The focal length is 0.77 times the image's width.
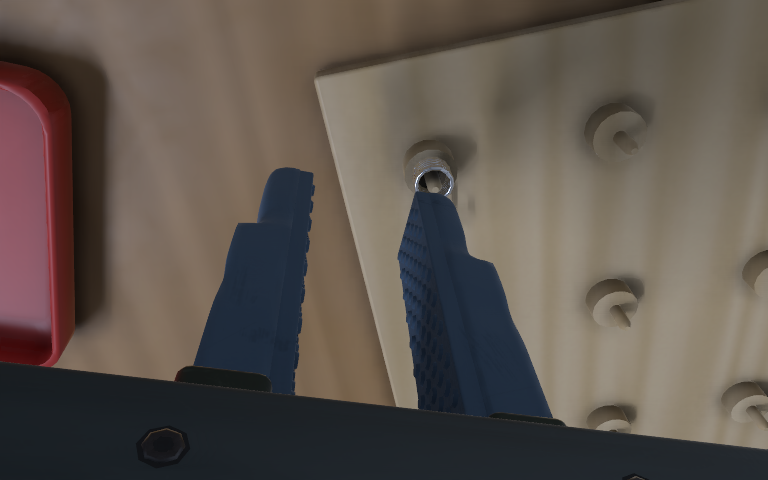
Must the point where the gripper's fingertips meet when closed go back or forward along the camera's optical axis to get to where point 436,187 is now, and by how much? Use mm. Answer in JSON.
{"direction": "forward", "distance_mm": 26}

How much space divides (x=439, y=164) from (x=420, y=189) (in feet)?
0.034

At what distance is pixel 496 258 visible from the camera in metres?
0.217

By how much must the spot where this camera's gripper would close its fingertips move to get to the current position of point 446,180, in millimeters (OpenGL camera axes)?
(26, 12, -35)

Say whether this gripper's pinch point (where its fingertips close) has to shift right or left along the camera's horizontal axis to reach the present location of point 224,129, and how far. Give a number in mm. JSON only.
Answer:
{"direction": "left", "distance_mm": 45}

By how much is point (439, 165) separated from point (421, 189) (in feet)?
0.036

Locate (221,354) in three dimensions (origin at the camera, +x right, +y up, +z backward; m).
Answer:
(-0.023, -0.016, -0.086)

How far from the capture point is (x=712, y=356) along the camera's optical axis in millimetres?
250

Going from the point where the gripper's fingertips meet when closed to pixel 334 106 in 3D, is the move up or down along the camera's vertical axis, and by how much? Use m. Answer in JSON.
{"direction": "up", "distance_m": 0.035}

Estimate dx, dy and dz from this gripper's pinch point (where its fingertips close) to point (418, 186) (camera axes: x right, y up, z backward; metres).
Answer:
(0.017, 0.010, -0.030)

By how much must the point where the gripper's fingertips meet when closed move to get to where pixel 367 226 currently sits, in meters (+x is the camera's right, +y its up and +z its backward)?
(0.001, -0.002, -0.054)

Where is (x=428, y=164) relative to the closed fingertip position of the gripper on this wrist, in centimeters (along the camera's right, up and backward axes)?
(2.0, 1.7, -2.8)

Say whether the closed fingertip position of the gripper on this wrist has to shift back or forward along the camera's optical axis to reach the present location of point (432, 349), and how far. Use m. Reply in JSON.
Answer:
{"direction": "back", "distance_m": 0.044}

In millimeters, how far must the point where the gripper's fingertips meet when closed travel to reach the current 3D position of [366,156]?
45

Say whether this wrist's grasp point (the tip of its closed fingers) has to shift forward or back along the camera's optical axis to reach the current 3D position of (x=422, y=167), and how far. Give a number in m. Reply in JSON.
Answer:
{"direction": "forward", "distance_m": 0.029}

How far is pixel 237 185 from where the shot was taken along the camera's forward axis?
0.670 ft

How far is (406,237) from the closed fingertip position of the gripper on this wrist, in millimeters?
14

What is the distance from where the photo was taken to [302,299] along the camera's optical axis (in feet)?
0.347

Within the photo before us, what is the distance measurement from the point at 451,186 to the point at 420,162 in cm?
1.2

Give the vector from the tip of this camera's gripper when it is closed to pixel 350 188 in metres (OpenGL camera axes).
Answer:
(-0.004, 0.011, -0.046)
